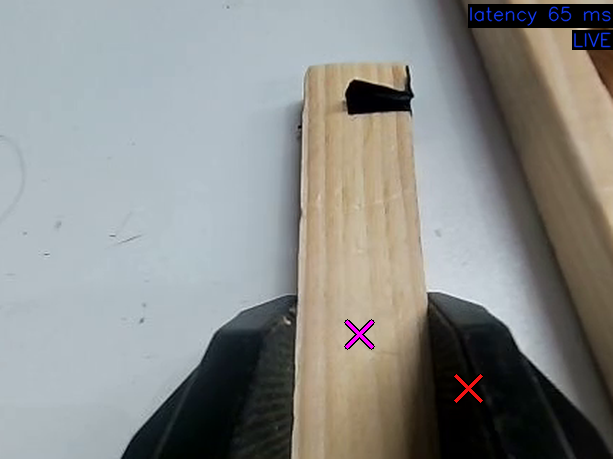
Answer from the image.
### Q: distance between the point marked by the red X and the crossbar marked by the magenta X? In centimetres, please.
3.0 cm

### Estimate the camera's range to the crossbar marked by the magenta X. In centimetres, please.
8.7 cm

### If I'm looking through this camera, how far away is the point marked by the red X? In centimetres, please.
6.1 cm

